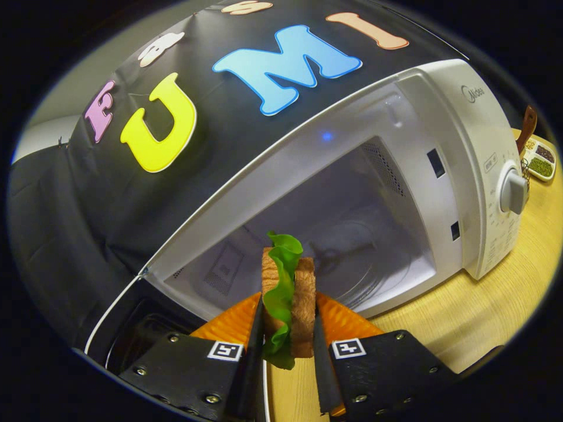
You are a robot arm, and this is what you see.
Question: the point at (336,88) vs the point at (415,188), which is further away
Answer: point at (336,88)

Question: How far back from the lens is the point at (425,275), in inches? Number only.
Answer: 6.1

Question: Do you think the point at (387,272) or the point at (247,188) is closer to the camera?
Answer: point at (247,188)

